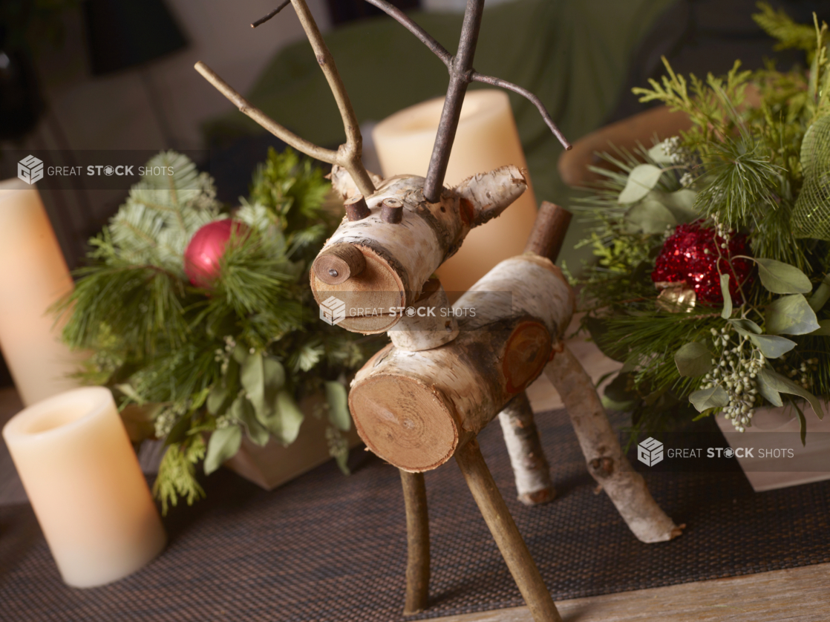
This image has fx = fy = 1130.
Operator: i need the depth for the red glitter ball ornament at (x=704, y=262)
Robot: 0.825 metres
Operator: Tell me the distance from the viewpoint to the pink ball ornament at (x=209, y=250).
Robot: 0.997 metres
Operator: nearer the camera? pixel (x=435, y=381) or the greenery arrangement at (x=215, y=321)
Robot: pixel (x=435, y=381)
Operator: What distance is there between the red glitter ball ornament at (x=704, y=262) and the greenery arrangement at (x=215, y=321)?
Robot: 0.432 metres
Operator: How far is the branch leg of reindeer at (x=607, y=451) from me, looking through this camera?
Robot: 0.877 metres
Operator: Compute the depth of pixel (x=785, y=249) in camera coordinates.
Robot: 0.825 metres
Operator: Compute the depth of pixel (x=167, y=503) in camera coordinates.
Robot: 1.114 metres
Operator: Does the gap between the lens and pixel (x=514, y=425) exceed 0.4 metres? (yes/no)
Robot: yes
